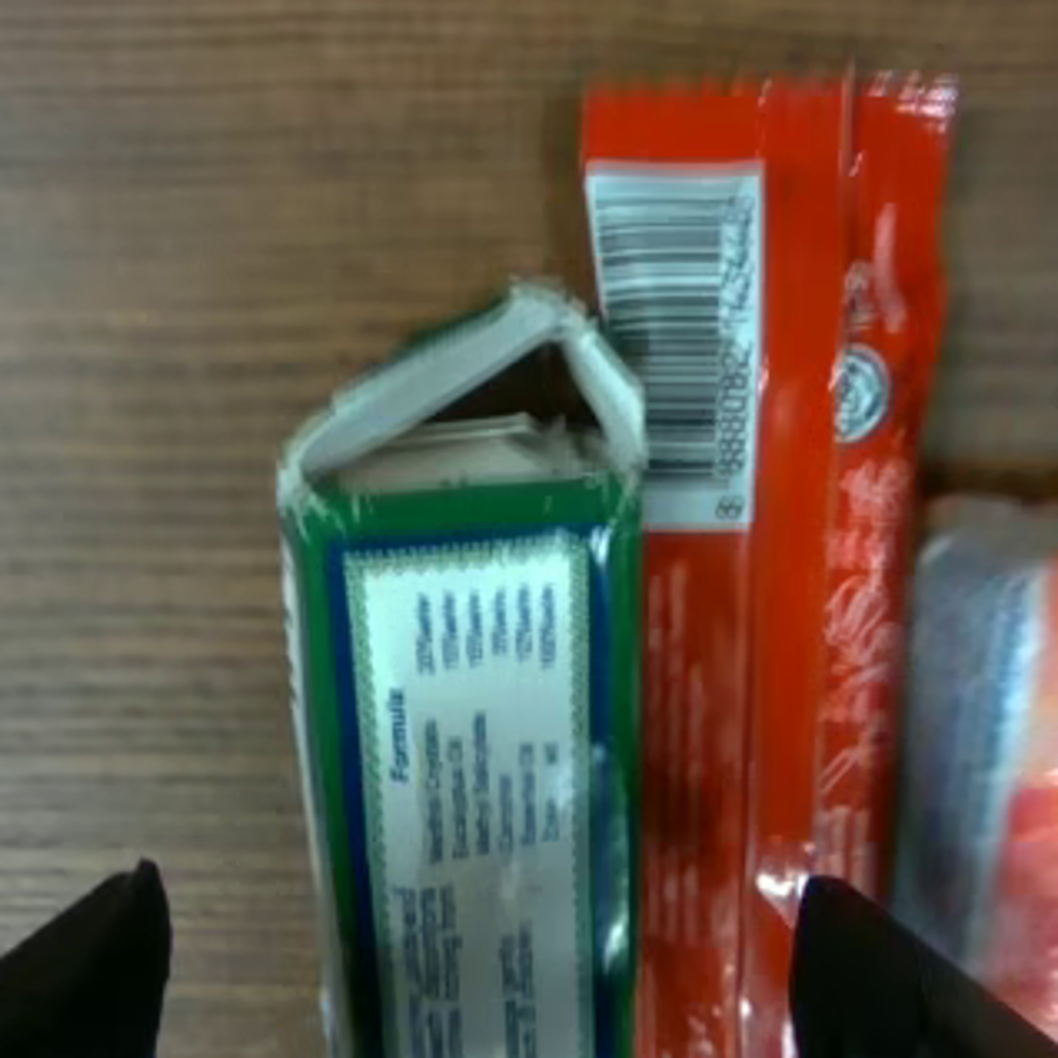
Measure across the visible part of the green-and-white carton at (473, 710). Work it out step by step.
Real span ≈ 2.7 cm
Endpoints: (297, 710), (637, 710)
Span in pixels = 637 - 297 = 340 px
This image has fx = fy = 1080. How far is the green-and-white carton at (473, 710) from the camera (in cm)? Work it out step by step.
Distance from the camera = focal length × real span / span in pixels = 1080 × 2.7 / 340 = 8.6 cm
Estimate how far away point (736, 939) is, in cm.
11.1
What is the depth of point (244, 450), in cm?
11.2
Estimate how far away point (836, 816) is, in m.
0.11
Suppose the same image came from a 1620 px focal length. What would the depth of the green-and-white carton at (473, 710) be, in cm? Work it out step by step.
Distance from the camera = focal length × real span / span in pixels = 1620 × 2.7 / 340 = 12.9 cm
